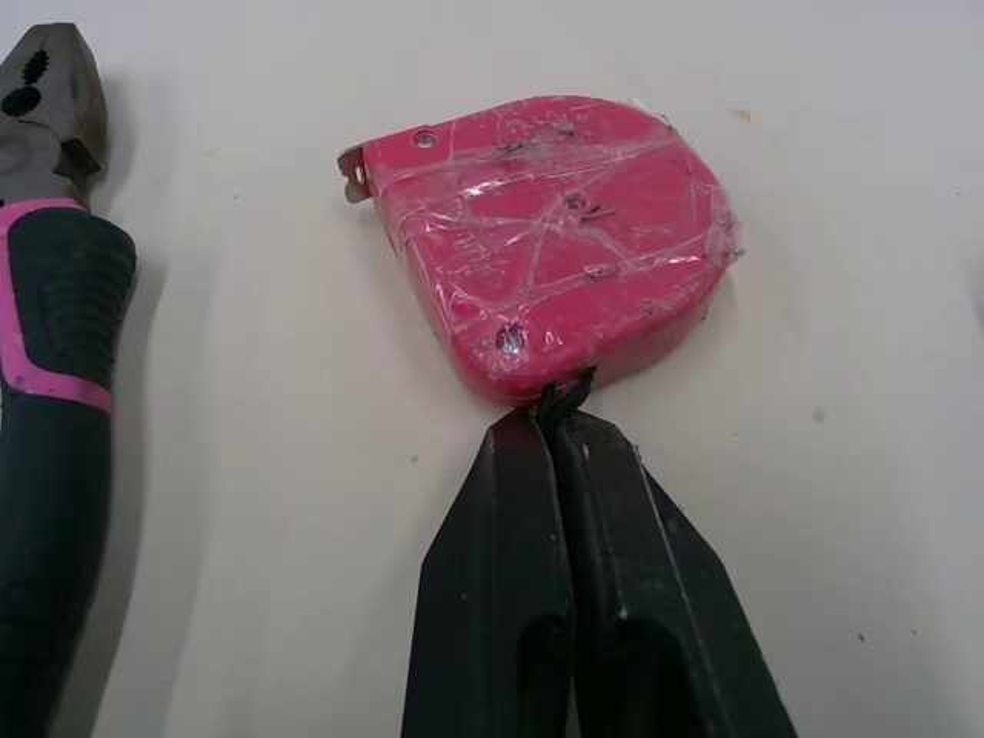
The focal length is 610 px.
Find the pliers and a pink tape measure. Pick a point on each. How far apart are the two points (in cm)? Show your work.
Pliers: pixel (66, 262), depth ~ 10.1 cm
Pink tape measure: pixel (561, 234), depth ~ 9.8 cm
Gap across the image ~ 8.4 cm
Depth gap = 10.1 - 9.8 = 0.3 cm
Distance = sqrt(gap across the image**2 + depth gap**2) = sqrt(8.4**2 + 0.3**2) = 8.4 cm
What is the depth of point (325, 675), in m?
0.08
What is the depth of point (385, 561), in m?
0.09
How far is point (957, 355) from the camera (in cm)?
10.3
